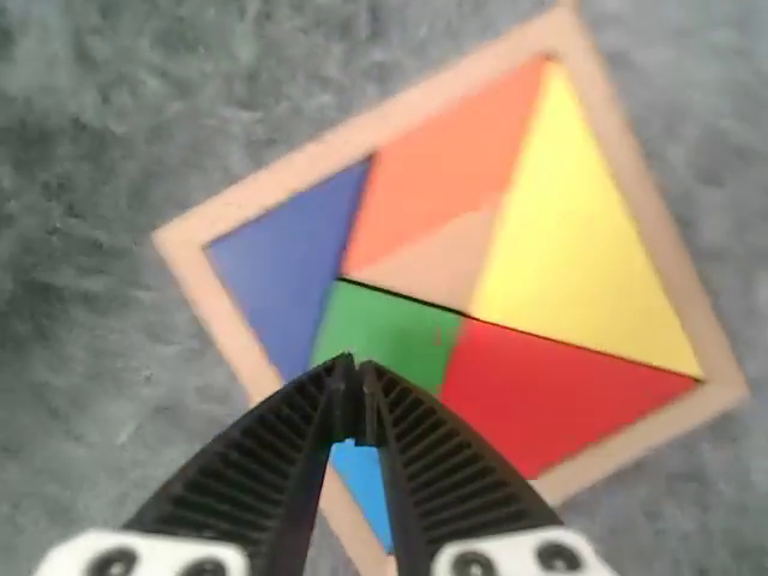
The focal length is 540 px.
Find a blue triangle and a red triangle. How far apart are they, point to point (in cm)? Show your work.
Blue triangle: at (279, 263), depth ≈ 15.6 cm
Red triangle: at (543, 399), depth ≈ 16.1 cm
Difference in the image plane ≈ 8.7 cm
Depth difference = 16.1 - 15.6 = 0.5 cm
Total distance = √(difference in the image plane² + depth difference²) = √(8.7² + 0.5²) = 8.7 cm
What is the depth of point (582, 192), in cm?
15.1
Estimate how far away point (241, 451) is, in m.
0.094
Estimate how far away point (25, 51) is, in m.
0.151
